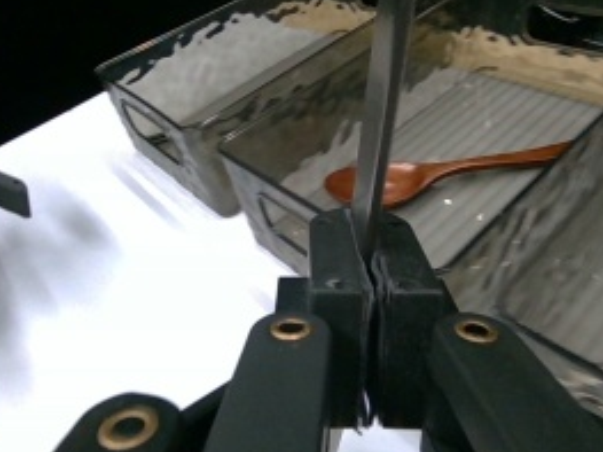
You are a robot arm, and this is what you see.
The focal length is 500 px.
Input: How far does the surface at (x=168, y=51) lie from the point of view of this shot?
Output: 42.0 cm.
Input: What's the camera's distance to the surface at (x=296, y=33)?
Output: 50.1 cm.
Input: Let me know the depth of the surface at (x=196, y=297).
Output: 30.5 cm.
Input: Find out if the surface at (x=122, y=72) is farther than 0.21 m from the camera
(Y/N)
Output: Y.
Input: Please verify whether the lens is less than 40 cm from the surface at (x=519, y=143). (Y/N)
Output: Y.
